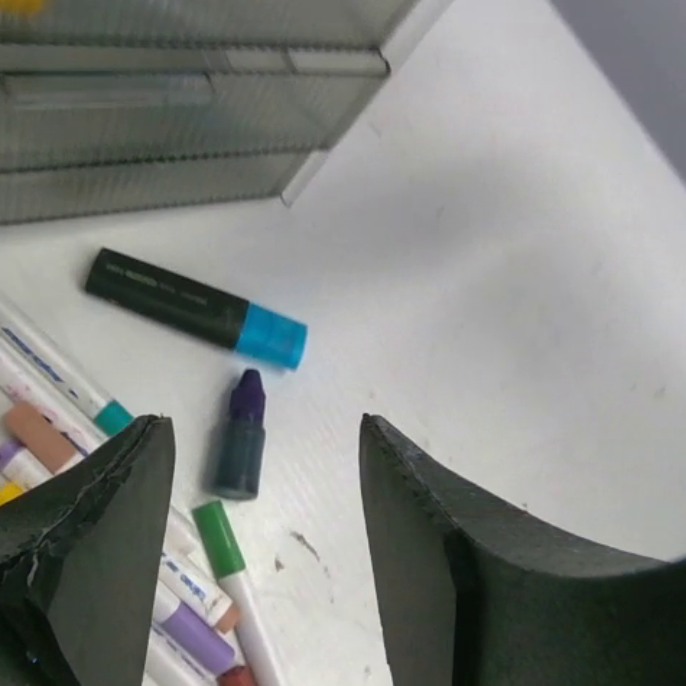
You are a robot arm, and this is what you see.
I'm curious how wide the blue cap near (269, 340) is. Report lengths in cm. 3.1 centimeters.
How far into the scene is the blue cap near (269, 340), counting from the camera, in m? 0.294 meters.
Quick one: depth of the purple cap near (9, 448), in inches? 9.4 inches.
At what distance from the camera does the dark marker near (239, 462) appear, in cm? 26.8 centimeters.
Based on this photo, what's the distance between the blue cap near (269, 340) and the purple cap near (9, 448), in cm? 12.1 centimeters.
